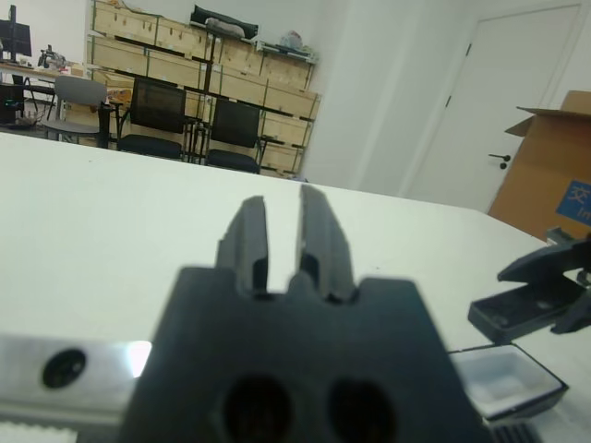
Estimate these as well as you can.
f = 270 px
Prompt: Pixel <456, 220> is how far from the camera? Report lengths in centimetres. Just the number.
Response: 71

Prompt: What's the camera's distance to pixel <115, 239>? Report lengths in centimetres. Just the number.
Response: 28

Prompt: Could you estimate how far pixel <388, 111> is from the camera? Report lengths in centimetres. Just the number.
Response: 264

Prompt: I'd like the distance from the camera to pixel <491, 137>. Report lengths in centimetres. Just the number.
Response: 209

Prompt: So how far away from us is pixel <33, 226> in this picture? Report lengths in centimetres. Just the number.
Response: 26

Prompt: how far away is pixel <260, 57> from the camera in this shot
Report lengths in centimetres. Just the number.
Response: 261

